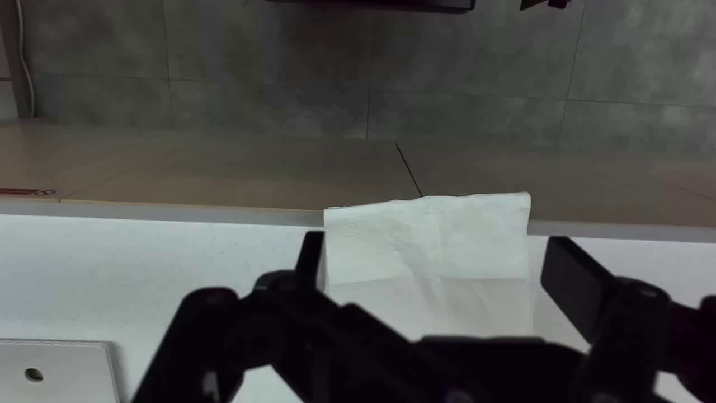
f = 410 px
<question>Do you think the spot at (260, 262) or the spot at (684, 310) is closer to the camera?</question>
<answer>the spot at (684, 310)</answer>
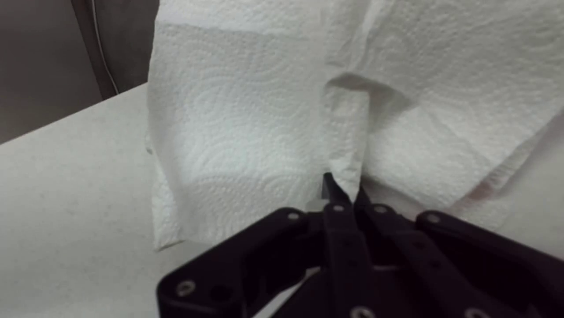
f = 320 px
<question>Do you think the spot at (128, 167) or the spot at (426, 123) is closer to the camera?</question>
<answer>the spot at (426, 123)</answer>
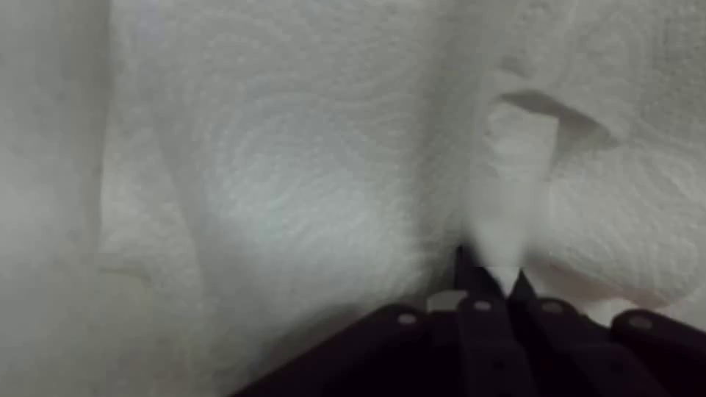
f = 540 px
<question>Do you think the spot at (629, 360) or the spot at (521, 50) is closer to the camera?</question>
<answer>the spot at (629, 360)</answer>
